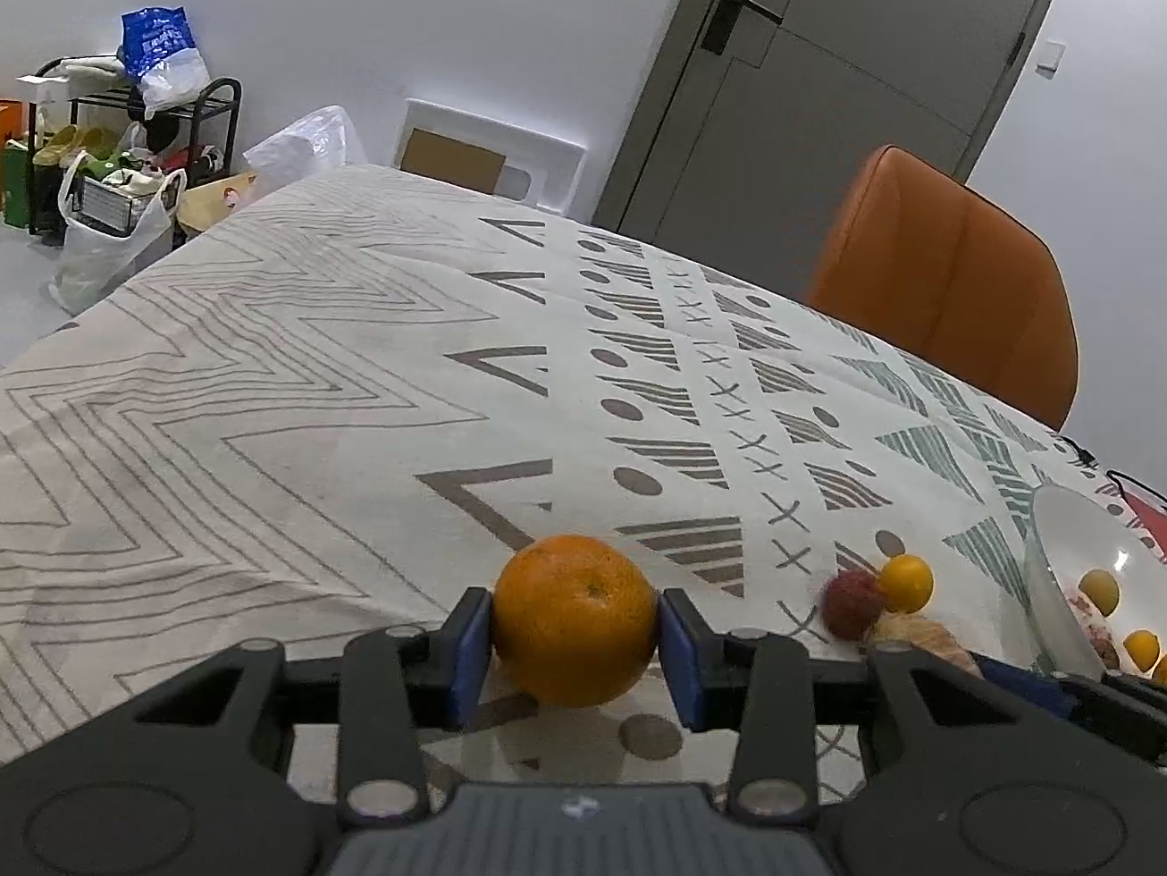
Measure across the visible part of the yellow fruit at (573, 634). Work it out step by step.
Real size ≈ 3.6 cm
Edge pixels: (573, 535), (573, 706)
Size in the image = 706 - 535 = 171 px
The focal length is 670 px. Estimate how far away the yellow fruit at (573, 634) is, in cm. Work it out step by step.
Distance from the camera = focal length × real size / size in the image = 670 × 3.6 / 171 = 14.1 cm
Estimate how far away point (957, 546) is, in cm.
28.4
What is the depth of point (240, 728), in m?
0.068
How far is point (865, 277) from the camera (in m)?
0.655
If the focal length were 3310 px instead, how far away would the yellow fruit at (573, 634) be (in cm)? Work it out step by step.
Distance from the camera = focal length × real size / size in the image = 3310 × 3.6 / 171 = 69.7 cm
